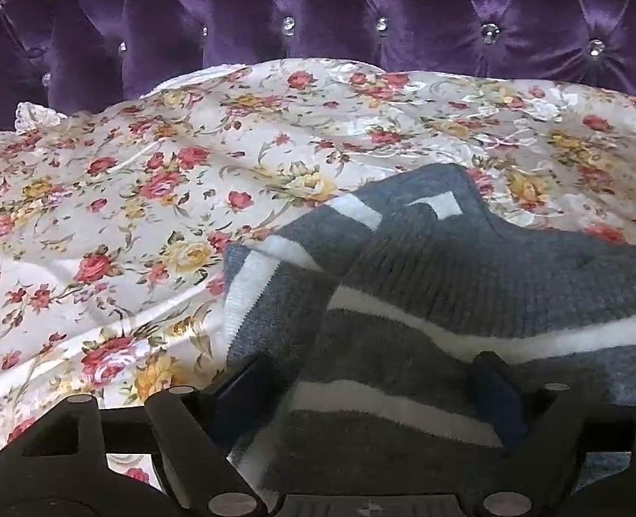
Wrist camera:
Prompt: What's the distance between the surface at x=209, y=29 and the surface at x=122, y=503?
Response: 45.2 cm

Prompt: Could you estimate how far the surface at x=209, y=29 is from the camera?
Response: 41.7 cm

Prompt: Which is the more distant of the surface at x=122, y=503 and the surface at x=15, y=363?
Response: the surface at x=15, y=363

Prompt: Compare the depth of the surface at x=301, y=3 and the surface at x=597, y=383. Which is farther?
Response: the surface at x=301, y=3

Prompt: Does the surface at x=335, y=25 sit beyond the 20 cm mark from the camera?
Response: yes

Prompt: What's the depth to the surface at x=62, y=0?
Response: 39.7 cm

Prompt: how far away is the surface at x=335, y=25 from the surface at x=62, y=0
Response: 30.9 cm

